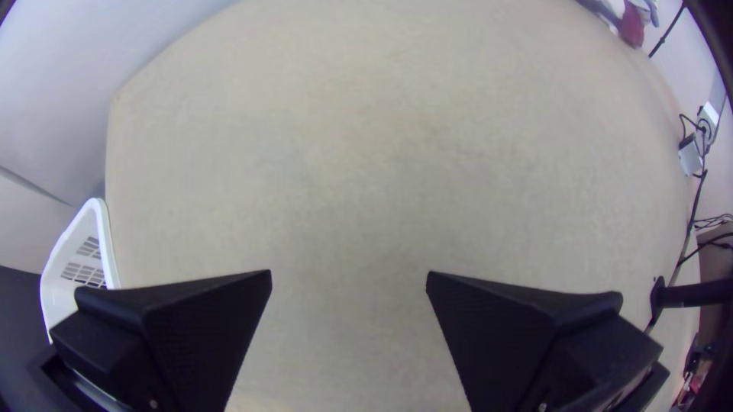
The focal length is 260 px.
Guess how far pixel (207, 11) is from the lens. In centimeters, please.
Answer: Measured from the camera, pixel (207, 11) is 33.1 cm away.
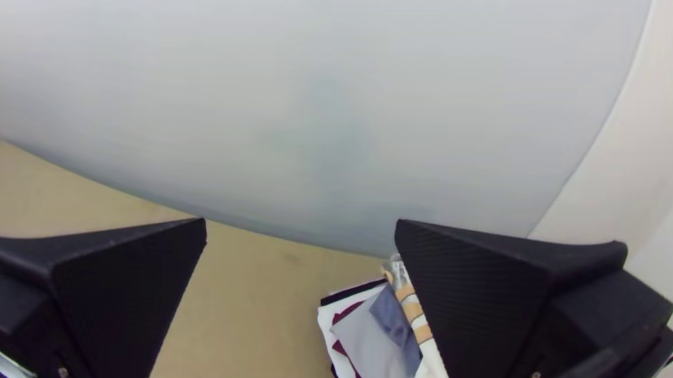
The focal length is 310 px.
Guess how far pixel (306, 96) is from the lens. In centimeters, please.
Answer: Measured from the camera, pixel (306, 96) is 46.2 cm away.
